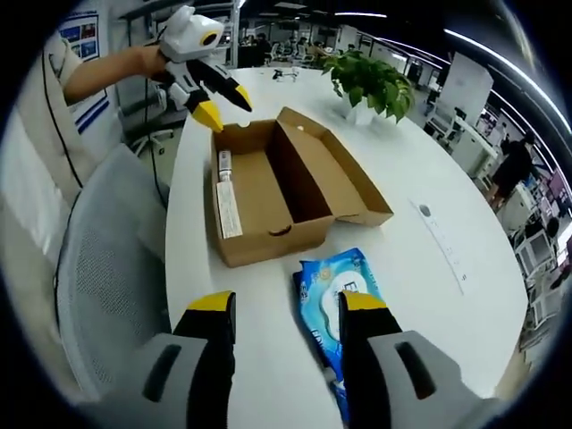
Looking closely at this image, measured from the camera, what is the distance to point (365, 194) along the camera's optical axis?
1.235 ft

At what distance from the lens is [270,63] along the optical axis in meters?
4.308

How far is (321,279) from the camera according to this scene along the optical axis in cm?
24.5

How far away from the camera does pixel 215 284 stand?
0.854 ft

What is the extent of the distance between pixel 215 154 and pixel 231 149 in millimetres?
49

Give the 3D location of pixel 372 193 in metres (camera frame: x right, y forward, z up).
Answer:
(0.179, 0.364, 0.037)

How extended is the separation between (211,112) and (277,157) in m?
0.255

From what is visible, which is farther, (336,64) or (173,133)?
(173,133)

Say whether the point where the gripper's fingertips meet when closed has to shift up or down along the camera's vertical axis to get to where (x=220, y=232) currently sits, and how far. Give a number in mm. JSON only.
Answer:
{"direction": "up", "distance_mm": 29}

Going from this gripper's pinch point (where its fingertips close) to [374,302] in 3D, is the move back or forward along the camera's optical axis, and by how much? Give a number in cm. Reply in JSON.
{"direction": "back", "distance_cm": 4.8}

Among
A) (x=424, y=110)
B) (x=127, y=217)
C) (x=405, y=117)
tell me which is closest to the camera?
(x=127, y=217)

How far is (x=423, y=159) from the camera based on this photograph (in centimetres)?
57.4

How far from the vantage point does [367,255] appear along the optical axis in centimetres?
31.5

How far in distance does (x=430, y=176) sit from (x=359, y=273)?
51.4 cm

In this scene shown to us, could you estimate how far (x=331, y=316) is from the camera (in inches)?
8.53

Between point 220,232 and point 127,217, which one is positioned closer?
point 220,232

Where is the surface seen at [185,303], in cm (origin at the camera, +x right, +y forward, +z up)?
(-15.5, 23.4, -14.2)

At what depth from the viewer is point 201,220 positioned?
1.075 ft

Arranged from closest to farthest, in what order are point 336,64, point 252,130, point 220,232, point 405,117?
point 220,232
point 252,130
point 336,64
point 405,117

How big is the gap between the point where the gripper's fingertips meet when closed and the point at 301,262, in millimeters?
122

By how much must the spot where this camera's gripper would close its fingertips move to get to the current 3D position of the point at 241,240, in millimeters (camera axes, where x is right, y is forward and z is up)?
(-66, 97, 19)

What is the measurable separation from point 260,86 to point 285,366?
1137mm

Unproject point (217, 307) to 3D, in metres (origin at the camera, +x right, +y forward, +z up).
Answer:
(-0.037, 0.087, -0.052)

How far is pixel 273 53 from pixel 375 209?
6059 millimetres

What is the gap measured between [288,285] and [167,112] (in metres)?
2.656

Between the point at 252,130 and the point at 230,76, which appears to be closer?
the point at 230,76

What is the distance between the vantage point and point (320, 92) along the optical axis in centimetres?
87.6
